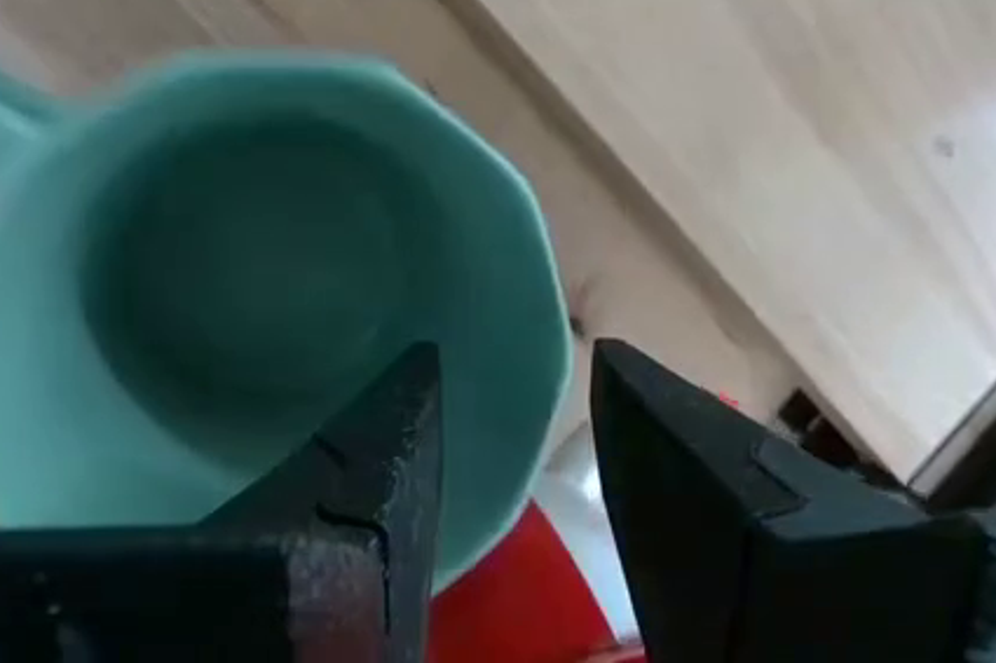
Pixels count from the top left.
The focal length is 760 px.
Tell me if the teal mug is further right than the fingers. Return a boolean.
false
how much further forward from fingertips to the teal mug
57 mm
